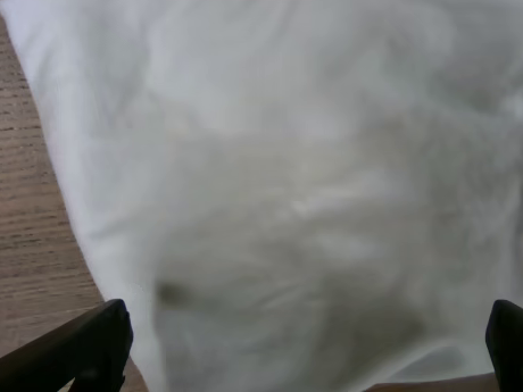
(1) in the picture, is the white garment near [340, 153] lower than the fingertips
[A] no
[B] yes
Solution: [A]
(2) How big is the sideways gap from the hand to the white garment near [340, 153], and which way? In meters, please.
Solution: 0.013m right.
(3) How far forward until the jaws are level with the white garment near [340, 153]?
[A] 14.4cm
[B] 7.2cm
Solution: [B]
